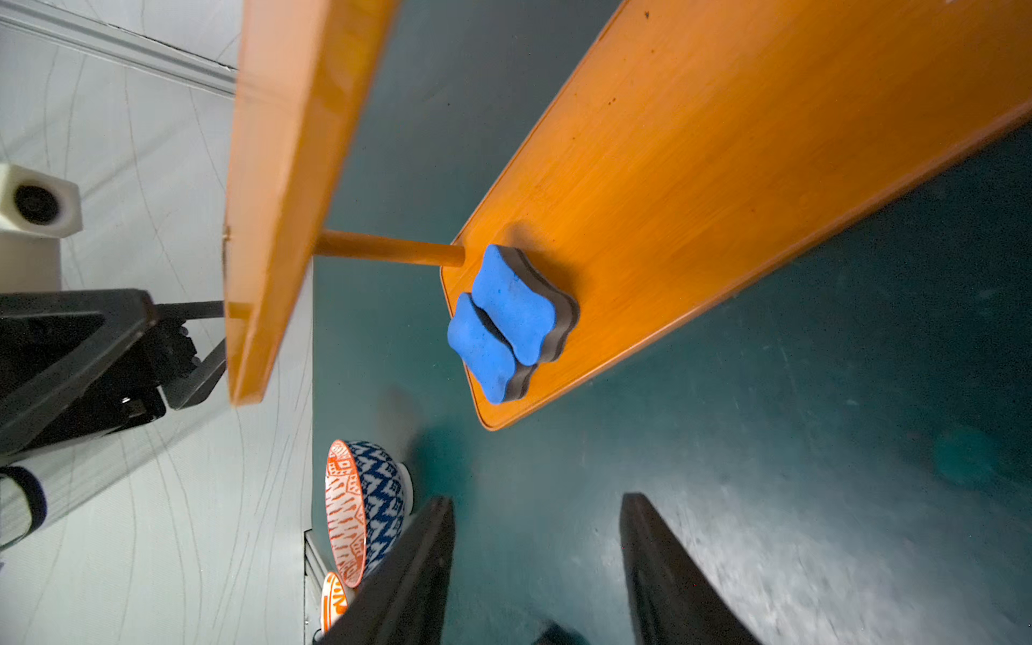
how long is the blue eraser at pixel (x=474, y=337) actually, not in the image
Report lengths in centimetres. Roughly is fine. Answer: 6 cm
